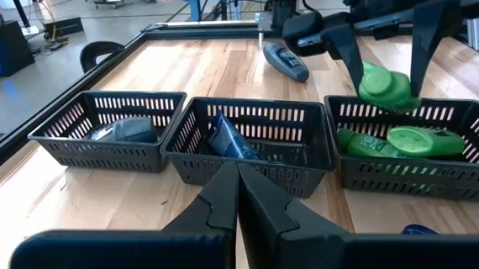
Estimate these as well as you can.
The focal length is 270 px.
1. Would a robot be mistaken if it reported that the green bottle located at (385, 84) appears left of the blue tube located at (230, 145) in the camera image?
yes
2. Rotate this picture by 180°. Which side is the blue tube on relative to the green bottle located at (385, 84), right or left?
right
